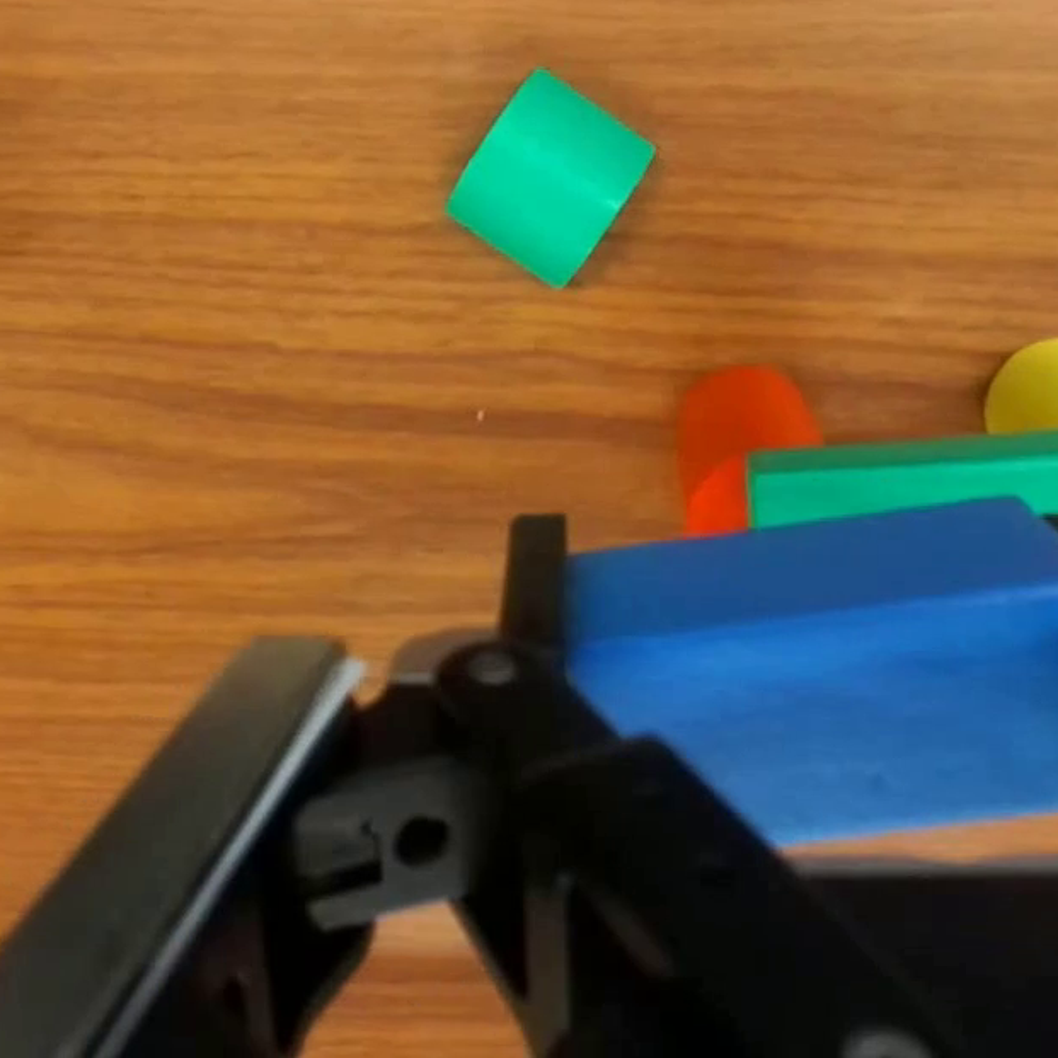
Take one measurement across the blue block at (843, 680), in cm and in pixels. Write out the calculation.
Real size ≈ 3.7 cm
Endpoints: (823, 521), (864, 837)
Size in pixels = sqrt((864 - 823)^2 + (837 - 521)^2) = 319 px
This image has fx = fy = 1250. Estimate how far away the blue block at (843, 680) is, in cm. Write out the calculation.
Distance from the camera = focal length * real size / size in pixels = 1250 * 3.7 / 319 = 14.5 cm
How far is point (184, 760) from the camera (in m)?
0.105
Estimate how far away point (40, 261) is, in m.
0.278
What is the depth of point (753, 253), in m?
0.275
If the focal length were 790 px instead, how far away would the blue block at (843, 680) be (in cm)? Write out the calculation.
Distance from the camera = focal length * real size / size in pixels = 790 * 3.7 / 319 = 9.2 cm
